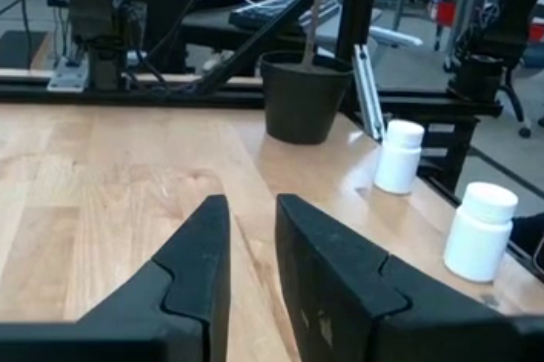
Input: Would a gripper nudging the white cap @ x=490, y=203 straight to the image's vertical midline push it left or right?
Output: left
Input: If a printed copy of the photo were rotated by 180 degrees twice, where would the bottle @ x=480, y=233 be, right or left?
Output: right
